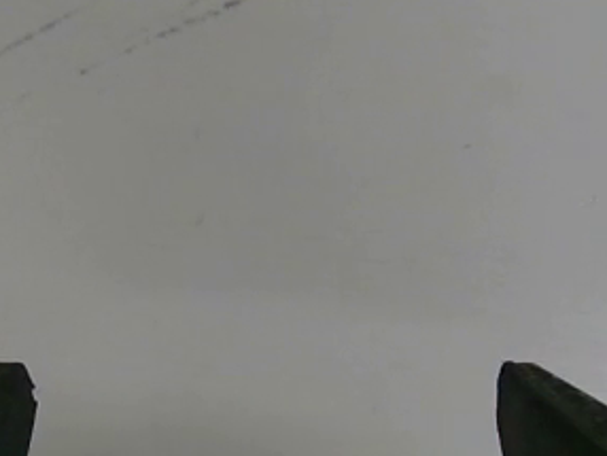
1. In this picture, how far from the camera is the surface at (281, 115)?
About 12.8 inches from the camera.
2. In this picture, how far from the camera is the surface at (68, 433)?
About 12.0 inches from the camera.
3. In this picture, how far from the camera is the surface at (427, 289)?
About 11.6 inches from the camera.
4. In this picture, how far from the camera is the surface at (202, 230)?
About 12.5 inches from the camera.
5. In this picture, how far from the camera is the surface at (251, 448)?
About 11.5 inches from the camera.
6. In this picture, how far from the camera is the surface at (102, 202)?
About 12.9 inches from the camera.
